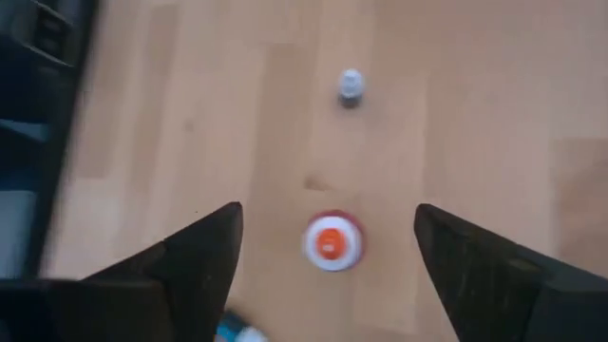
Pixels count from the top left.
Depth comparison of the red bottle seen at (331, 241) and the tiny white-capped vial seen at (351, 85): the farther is the tiny white-capped vial.
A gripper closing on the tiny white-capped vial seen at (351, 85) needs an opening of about 2 cm.
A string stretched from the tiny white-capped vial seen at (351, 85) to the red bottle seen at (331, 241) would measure 13 cm.
